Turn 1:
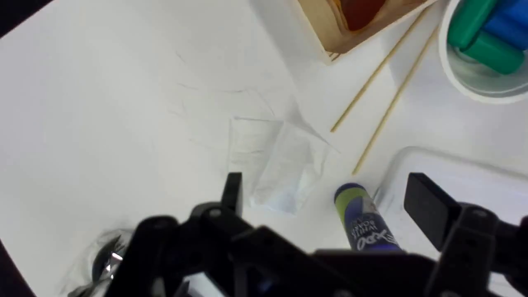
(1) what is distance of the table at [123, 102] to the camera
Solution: 16.0 in
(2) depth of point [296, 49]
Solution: 15.1 in
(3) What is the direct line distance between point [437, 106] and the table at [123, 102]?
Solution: 16.7 in
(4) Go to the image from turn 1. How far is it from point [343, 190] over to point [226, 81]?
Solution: 9.1 in
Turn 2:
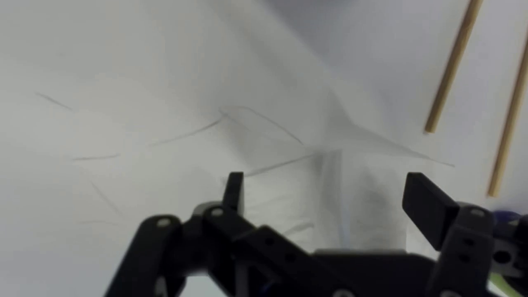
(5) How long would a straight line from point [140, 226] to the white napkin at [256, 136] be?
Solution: 3.7 in
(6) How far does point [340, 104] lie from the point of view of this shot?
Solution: 7.4 in
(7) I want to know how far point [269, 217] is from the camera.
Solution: 8.0 in
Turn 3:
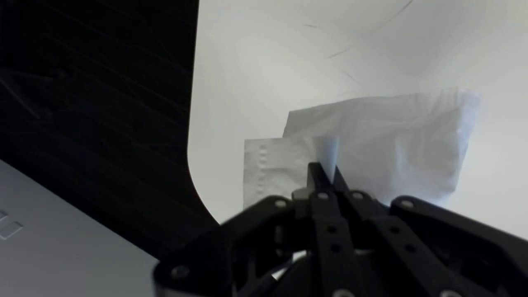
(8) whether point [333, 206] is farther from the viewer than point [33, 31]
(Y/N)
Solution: N
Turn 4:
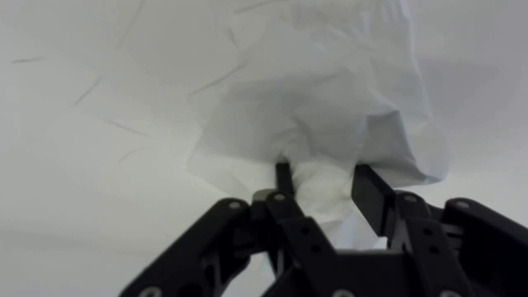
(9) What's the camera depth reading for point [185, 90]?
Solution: 6.6 in
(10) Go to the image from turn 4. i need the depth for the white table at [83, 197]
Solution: 7.7 in
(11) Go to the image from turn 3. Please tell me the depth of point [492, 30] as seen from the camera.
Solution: 9.5 in
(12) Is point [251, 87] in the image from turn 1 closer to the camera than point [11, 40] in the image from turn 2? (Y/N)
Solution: N
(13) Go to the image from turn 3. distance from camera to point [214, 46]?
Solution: 13.5 in
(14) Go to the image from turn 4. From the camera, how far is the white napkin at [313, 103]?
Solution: 6.3 in
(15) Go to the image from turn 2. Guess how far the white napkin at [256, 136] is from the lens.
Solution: 7.3 in
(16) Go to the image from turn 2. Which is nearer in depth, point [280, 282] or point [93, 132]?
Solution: point [280, 282]
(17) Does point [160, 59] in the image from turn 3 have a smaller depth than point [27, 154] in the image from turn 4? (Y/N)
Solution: N
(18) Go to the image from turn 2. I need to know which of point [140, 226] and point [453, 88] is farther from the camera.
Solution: point [453, 88]
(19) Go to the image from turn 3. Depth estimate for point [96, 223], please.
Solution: 94.9 in
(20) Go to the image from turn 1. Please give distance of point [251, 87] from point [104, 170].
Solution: 9.8 in
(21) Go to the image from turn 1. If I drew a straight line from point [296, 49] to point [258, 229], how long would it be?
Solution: 12.8 in
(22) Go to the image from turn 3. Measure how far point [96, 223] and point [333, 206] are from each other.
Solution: 107.5 in
